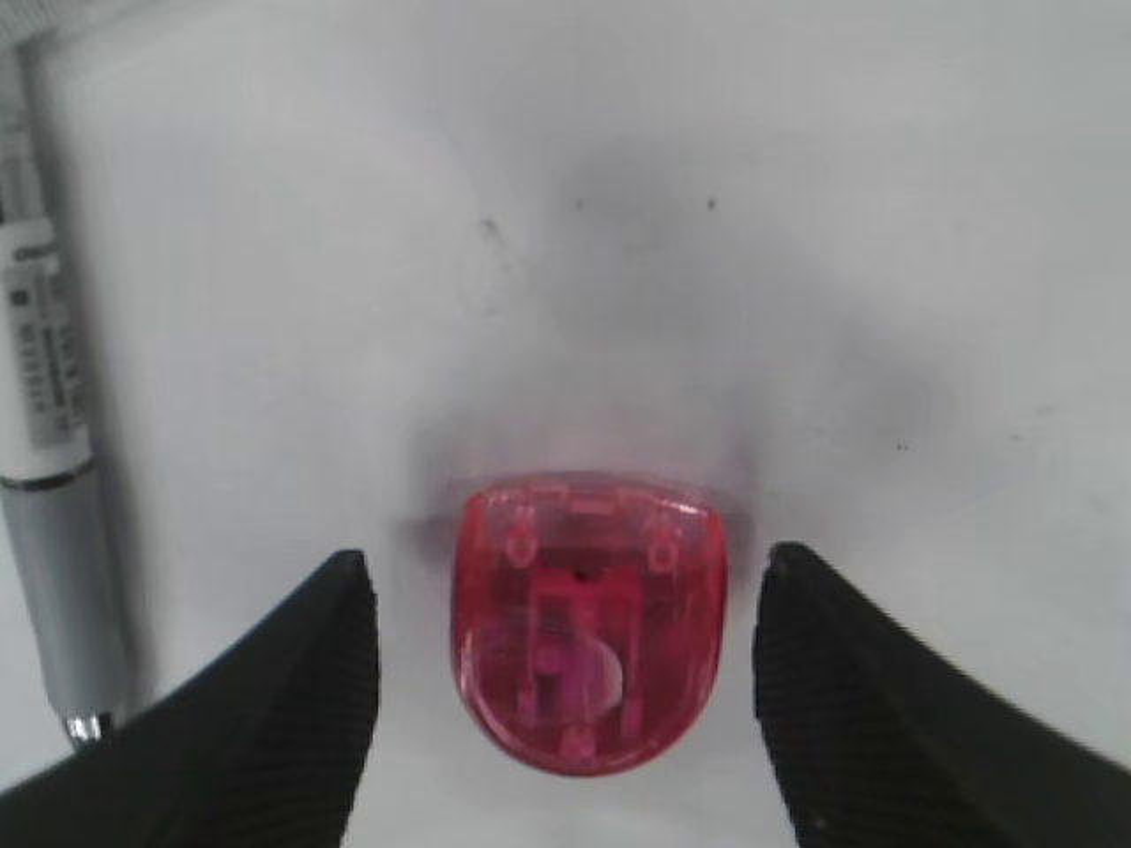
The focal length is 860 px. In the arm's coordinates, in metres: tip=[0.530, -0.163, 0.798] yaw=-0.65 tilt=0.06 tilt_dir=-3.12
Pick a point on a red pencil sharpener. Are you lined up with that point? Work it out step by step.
Red pencil sharpener: pixel (591, 620)
Spot straight below the gripper: (560, 572)
Gap right in the image ~ 0.005 m
Gap up in the image ~ -0.003 m
Image right, in the arm's axes = (cos(yaw), sin(yaw)) = (cos(-0.65), sin(-0.65)) = (0.796, -0.605)
Image up, in the arm's axes = (-sin(yaw), cos(yaw)) = (0.605, 0.796)
Move = gap right * image right + gap up * image up = 0.005 * (0.796, -0.605) + (-0.003) * (0.605, 0.796) = (0.002, -0.005) m
Target = tip + move = (0.530, -0.163) + (0.002, -0.005) = (0.532, -0.168) m
Distance to move = sqrt(0.002**2 + (-0.005)**2) = 0.005 m
Lined up (within 0.02 m)? 0.005 < 0.02, so yes
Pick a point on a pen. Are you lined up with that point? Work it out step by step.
Pen: pixel (52, 495)
Spot straight below the gripper: (560, 572)
Gap right in the image ~ -0.068 m
Gap up in the image ~ 0.011 m
Image right, in the arm's axes = (cos(yaw), sin(yaw)) = (cos(-0.65), sin(-0.65)) = (0.796, -0.605)
Image up, in the arm's axes = (-sin(yaw), cos(yaw)) = (0.605, 0.796)
Move = gap right * image right + gap up * image up = -0.068 * (0.796, -0.605) + 0.011 * (0.605, 0.796) = (-0.047, 0.050) m
Target = tip + move = (0.530, -0.163) + (-0.047, 0.050) = (0.483, -0.113) m
Distance to move = sqrt((-0.047)**2 + 0.050**2) = 0.069 m
Lined up (within 0.02 m)? 0.069 >= 0.02, so no
